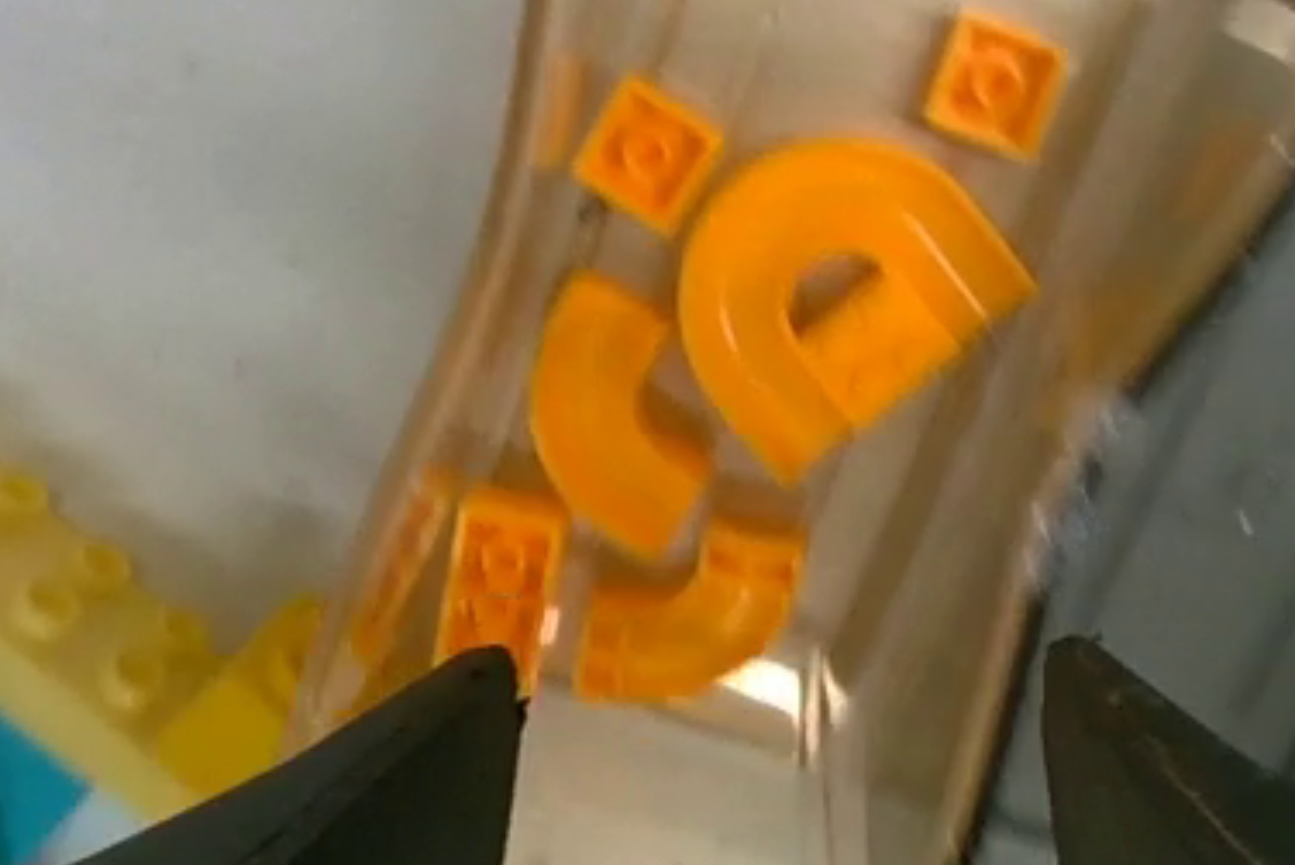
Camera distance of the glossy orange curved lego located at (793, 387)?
19.9 centimetres
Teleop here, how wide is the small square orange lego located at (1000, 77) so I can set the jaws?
1.7 centimetres
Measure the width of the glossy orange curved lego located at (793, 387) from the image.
4.6 centimetres
